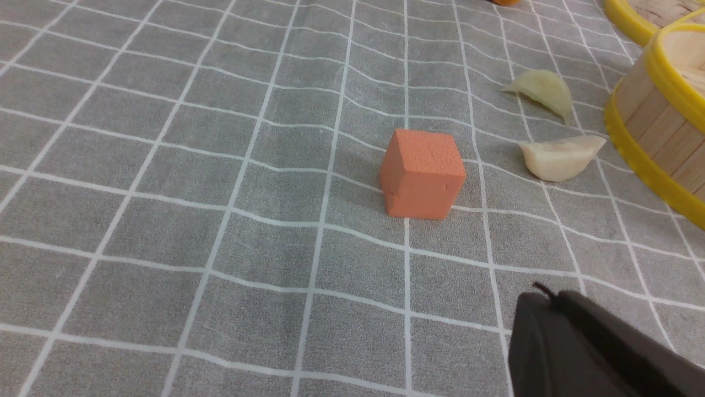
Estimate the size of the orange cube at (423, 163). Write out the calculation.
True span ≈ 4.8 cm
Opposite edges: (417, 218), (427, 131)
Apparent span = √((427 − 417)² + (218 − 131)²) = 88 px
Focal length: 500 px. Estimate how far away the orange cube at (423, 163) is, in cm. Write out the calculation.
Depth = focal length × true span / apparent span = 500 × 4.8 / 88 = 27.3 cm
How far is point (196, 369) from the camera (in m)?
0.190
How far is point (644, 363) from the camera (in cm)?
8.6
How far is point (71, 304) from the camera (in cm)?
19.6
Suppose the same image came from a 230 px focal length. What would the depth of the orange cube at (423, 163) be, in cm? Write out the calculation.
Depth = focal length × true span / apparent span = 230 × 4.8 / 88 = 12.5 cm
